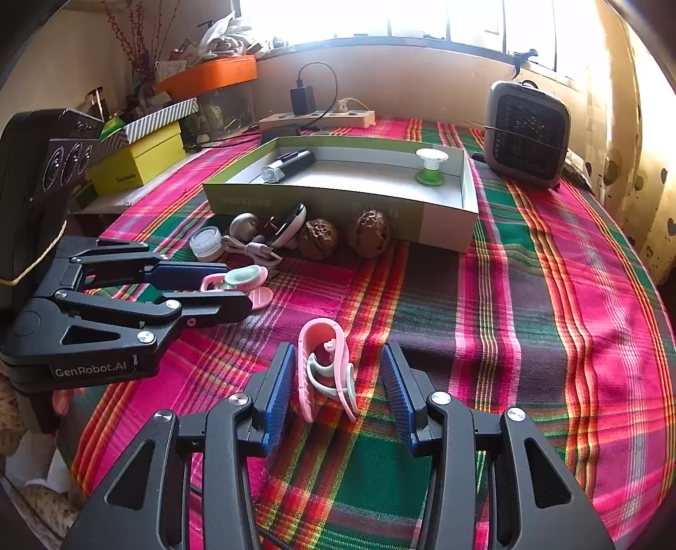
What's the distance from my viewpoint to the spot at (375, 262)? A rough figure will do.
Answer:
174 millimetres
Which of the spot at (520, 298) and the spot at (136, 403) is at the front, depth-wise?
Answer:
the spot at (136, 403)
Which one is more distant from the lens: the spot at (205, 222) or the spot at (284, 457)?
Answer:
the spot at (205, 222)
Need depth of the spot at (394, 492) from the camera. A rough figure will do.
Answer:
81 millimetres
